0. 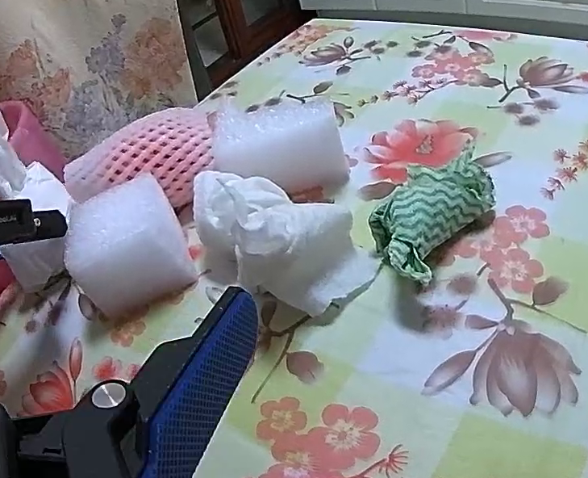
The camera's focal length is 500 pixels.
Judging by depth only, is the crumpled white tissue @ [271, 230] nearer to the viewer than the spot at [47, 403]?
yes
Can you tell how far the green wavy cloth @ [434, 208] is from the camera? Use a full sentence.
The distance from the camera to the green wavy cloth @ [434, 208] comes out to 9.8 inches.
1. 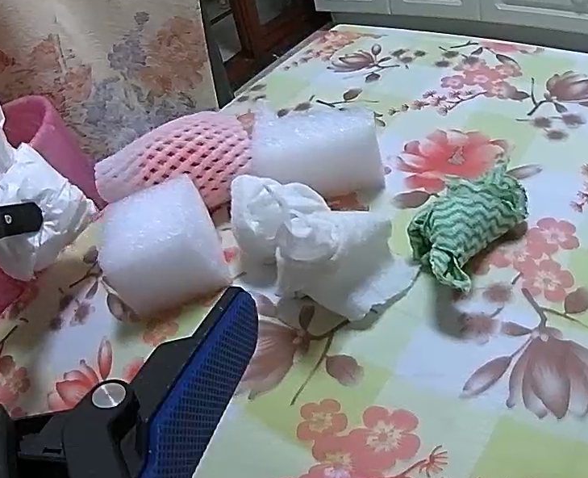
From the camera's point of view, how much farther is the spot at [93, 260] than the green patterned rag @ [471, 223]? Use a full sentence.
Along the optical axis, the spot at [93, 260] lies beyond the green patterned rag @ [471, 223] by 5.0 inches.
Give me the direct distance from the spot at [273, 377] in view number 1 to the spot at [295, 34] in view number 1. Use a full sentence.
The direct distance between the spot at [273, 377] in view number 1 and the spot at [295, 34] in view number 1 works out to 82.3 inches.
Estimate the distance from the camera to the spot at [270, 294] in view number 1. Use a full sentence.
By my estimate, the spot at [270, 294] in view number 1 is 11.8 inches from the camera.
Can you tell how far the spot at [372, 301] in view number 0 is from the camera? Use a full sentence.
Measured from the camera, the spot at [372, 301] in view number 0 is 10.2 inches away.
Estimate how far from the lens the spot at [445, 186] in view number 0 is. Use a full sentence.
The distance between the lens and the spot at [445, 186] in view number 0 is 10.0 inches.
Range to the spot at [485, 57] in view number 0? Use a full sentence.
The distance from the camera to the spot at [485, 57] in view number 0 is 15.6 inches.
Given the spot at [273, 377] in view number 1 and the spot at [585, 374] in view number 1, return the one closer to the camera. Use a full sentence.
Comparing the spot at [273, 377] in view number 1 with the spot at [585, 374] in view number 1, the nearer to the camera is the spot at [585, 374] in view number 1.
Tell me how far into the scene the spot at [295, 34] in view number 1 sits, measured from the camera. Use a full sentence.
The depth of the spot at [295, 34] in view number 1 is 83.0 inches.
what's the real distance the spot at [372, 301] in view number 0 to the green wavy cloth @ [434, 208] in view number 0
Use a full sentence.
distance from the spot at [372, 301] in view number 0 to the green wavy cloth @ [434, 208] in view number 0 is roughly 2.3 inches
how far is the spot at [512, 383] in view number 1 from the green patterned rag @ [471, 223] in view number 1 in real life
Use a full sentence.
The spot at [512, 383] in view number 1 lies at a distance from the green patterned rag @ [471, 223] in view number 1 of about 3.4 inches.
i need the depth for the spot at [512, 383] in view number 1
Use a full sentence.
Looking through the camera, the spot at [512, 383] in view number 1 is about 8.4 inches away.
